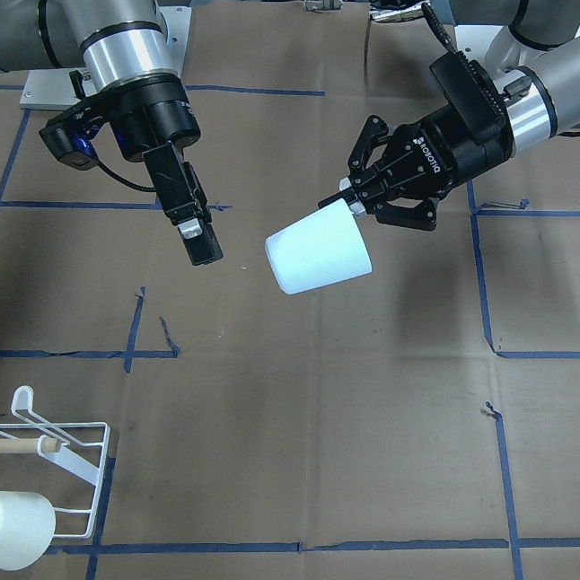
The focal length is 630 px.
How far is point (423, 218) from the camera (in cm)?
57.9
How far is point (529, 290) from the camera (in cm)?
91.8
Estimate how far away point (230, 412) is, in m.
0.81
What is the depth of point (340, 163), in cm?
101.5
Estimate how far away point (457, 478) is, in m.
0.78
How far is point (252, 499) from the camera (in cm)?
75.7
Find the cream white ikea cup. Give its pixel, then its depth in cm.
(4, 529), 58.9 cm
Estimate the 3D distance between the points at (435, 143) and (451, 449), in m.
0.41
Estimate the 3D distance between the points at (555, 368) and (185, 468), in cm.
50.3
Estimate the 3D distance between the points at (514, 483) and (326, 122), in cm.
63.6
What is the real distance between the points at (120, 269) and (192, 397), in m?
0.23
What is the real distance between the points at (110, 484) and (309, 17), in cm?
86.0
